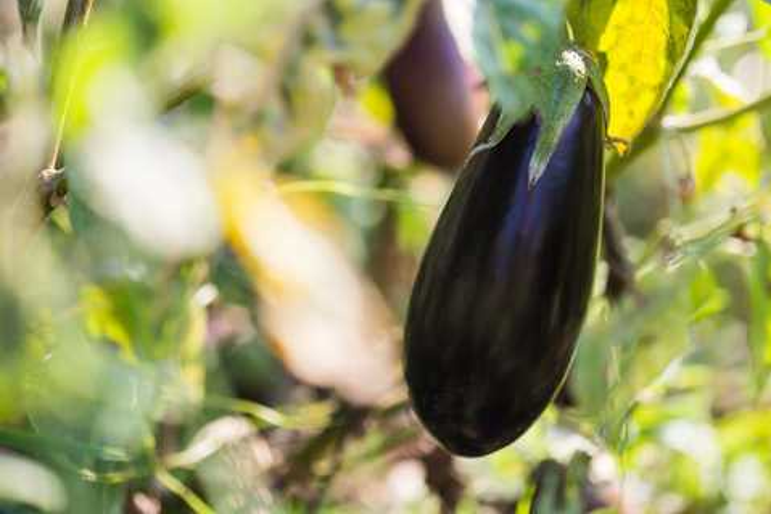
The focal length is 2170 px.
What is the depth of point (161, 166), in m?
0.677
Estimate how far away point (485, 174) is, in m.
0.933
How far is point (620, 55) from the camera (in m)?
0.954
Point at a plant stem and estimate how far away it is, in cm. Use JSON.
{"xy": [676, 81], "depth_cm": 113.0}
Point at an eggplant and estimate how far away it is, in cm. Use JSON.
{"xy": [504, 286], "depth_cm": 93.2}
